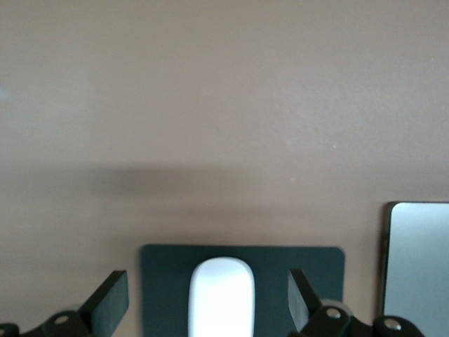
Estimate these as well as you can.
Along the gripper's pointing direction, how far is the fingertip plane from the phone at (415, 280)?
A: 6.1 inches
B: 4.2 inches

B

What direction, left or right, puts the gripper in line with the phone at (415, 280)?
A: right
B: left

A

Distance the end effector must still advance to come level with the white mouse at (222, 296)?
A: 1.6 inches
B: 2.6 inches
C: 4.0 inches

C

Report the horizontal and vertical correction that brings the gripper in line with the white mouse at (222, 296).
A: right by 0.2 inches, then down by 2.9 inches
B: right by 0.2 inches, then up by 2.9 inches

A

